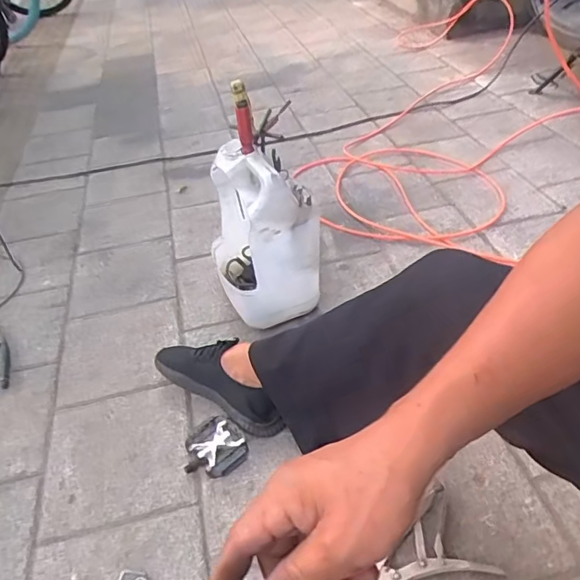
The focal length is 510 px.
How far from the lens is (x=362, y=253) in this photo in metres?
1.232

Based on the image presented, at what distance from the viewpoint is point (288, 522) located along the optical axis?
315 mm

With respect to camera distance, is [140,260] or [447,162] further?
[447,162]

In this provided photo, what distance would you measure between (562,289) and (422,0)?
100.15 inches

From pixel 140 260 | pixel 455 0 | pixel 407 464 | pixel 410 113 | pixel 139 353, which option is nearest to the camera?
pixel 407 464

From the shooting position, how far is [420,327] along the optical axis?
0.598 m

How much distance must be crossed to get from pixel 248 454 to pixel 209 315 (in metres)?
0.352

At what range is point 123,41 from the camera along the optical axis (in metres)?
2.301

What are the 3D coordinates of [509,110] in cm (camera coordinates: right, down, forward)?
(75.7, -62.0, 172.4)

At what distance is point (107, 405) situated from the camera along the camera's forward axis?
0.935 meters

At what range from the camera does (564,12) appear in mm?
1709

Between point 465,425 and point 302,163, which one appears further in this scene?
point 302,163

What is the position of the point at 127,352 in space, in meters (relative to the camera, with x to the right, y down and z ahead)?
(-0.331, 0.126, 1.035)

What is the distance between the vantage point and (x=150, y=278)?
120.7cm

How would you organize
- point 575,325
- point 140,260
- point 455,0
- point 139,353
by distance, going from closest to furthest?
point 575,325, point 139,353, point 140,260, point 455,0

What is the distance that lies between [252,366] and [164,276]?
45.8 centimetres

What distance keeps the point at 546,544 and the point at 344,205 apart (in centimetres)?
93.3

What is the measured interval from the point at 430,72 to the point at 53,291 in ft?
5.594

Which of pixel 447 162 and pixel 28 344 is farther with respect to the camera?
pixel 447 162

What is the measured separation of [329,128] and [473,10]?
105.2 cm

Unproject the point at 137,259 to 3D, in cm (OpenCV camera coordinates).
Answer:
(-37.9, -7.6, 126.2)

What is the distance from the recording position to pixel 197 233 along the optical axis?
4.358 feet

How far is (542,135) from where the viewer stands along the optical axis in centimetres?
155.5
